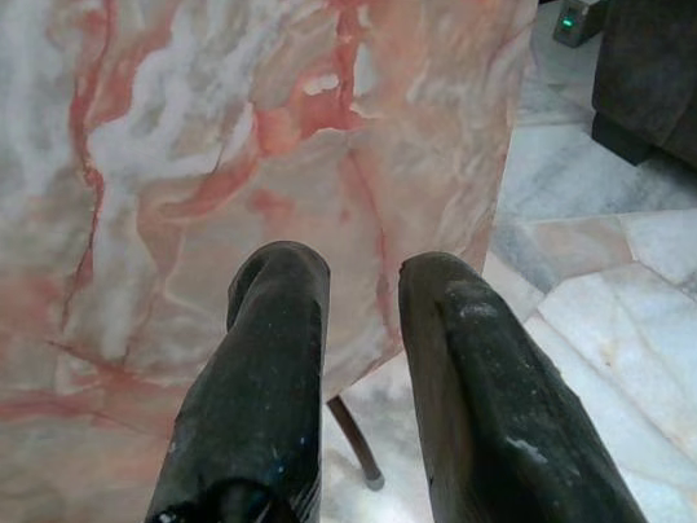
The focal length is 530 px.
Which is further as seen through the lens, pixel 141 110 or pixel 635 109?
pixel 635 109

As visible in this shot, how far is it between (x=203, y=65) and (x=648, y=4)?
0.937m

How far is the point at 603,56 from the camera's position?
3.349 ft

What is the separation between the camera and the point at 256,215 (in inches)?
13.88

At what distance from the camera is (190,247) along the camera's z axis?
33.7 centimetres

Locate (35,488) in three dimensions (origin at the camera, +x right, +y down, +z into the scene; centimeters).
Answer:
(-24.7, 17.9, 41.2)

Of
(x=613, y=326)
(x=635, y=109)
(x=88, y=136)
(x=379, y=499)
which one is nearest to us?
(x=88, y=136)

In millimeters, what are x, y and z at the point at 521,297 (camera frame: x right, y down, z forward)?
(310, 62, 968)

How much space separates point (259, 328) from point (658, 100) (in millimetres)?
1134

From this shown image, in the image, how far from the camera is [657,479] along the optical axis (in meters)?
0.794

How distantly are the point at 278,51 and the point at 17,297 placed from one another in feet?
0.651

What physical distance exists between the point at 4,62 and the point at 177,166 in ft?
0.320

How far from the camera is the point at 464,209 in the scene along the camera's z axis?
512 mm

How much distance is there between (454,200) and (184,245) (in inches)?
10.26

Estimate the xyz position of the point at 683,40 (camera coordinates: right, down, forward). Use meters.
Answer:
(0.562, -0.371, 0.898)

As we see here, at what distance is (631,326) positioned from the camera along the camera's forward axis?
0.930 meters

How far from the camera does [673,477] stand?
0.796m

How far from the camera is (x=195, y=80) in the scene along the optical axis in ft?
0.863

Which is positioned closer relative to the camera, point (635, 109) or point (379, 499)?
point (379, 499)

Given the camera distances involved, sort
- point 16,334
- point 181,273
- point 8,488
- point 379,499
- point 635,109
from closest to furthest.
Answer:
1. point 16,334
2. point 181,273
3. point 8,488
4. point 379,499
5. point 635,109

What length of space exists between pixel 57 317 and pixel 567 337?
32.48 inches

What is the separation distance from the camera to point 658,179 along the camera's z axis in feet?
3.648
